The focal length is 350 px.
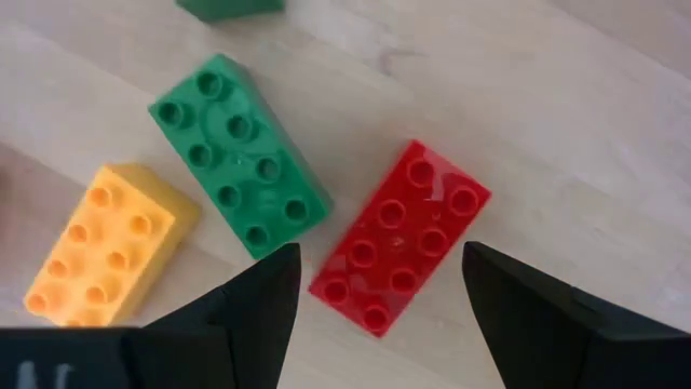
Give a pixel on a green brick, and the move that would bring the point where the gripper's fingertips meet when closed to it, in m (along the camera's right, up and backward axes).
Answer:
[239, 155], offset (-0.045, 0.032, -0.003)

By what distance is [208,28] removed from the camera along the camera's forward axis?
125 mm

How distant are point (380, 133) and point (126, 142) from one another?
0.097m

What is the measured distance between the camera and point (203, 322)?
0.196 ft

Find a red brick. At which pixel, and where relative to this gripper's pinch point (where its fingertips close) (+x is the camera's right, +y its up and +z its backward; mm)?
(402, 237), offset (7, 6, -4)

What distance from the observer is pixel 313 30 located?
0.122 m

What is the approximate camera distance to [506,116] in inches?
4.84

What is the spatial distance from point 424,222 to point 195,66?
0.323ft

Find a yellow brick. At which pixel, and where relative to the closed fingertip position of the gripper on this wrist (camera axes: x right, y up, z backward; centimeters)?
(107, 244), offset (-9.3, 0.2, -1.0)

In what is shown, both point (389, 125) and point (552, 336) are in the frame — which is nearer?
point (552, 336)

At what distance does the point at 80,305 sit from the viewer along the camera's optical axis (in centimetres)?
12.4

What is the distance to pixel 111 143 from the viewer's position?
134 mm

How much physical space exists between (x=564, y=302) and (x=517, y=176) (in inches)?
2.69

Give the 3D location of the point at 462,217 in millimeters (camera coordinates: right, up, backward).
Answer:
(36, -7, -110)

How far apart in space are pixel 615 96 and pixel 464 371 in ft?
0.379

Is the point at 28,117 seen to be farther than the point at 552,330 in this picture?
Yes

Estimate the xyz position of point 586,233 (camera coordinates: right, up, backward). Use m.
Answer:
(0.088, -0.014, -0.128)

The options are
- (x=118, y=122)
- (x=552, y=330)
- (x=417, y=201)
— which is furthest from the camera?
(x=118, y=122)

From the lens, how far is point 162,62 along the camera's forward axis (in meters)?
0.128

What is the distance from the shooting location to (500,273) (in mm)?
84
